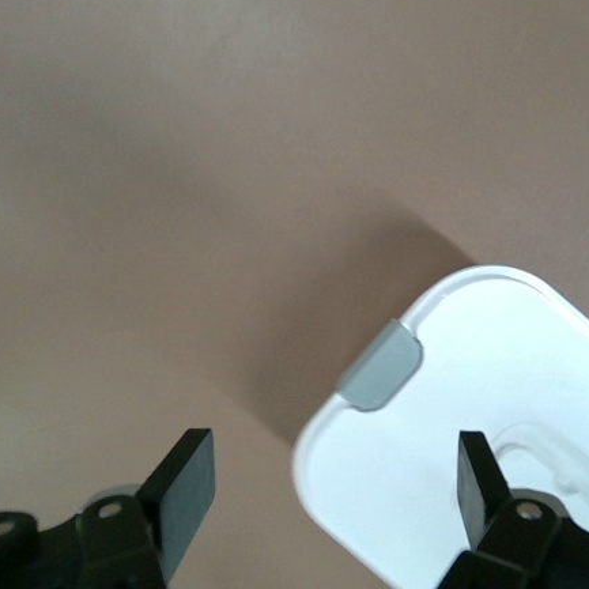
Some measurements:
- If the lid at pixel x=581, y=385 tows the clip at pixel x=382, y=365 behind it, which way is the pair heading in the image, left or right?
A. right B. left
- A.
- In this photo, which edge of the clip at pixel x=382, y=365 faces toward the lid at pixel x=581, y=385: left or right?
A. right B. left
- A.
